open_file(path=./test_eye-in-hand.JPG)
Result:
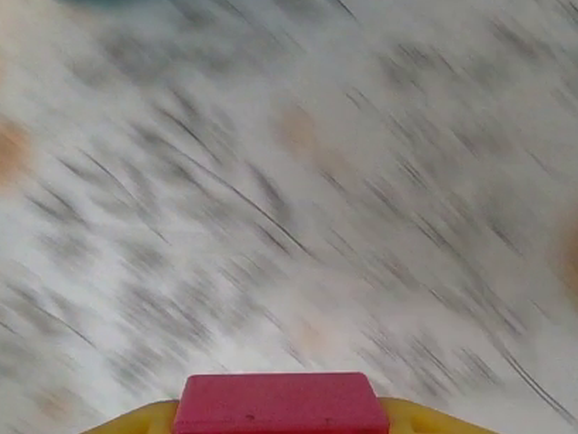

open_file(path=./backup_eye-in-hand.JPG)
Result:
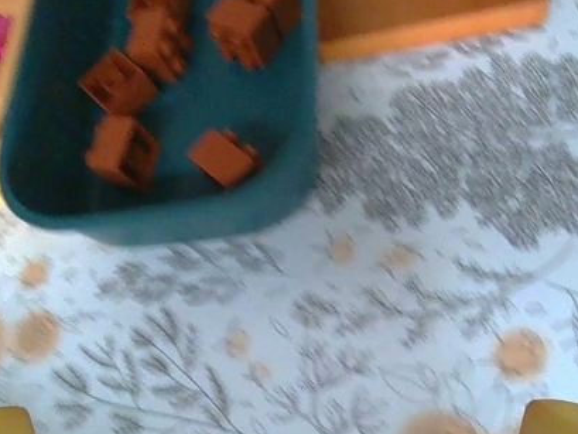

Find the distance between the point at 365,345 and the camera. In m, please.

0.256

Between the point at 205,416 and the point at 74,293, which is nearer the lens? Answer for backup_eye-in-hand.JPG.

point at 205,416

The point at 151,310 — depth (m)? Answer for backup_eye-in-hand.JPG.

0.291

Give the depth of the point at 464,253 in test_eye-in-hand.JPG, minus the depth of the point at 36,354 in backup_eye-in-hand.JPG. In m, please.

-0.133

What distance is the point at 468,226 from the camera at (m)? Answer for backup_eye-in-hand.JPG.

0.266

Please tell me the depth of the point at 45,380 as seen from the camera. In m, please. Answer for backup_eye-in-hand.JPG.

0.290

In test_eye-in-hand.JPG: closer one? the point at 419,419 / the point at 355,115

point at 419,419

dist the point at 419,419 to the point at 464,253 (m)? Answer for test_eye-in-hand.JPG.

0.090

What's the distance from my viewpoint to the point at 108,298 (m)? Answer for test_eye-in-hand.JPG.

0.193

